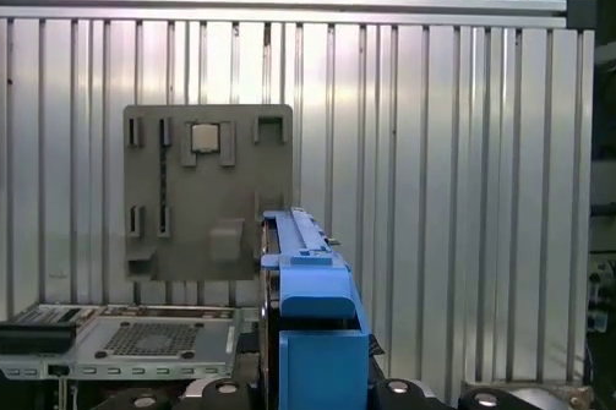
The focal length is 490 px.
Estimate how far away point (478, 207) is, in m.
0.617
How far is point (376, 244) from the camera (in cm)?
61.6
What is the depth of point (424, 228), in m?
0.617
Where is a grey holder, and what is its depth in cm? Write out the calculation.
Location: (207, 168)
Edge pixels: (208, 105), (208, 279)
Apparent span = 279 − 105 = 174 px
True span ≈ 21.6 cm
Distance from the camera = focal length × true span ÷ apparent span = 490 × 21.6 ÷ 174 = 60.8 cm
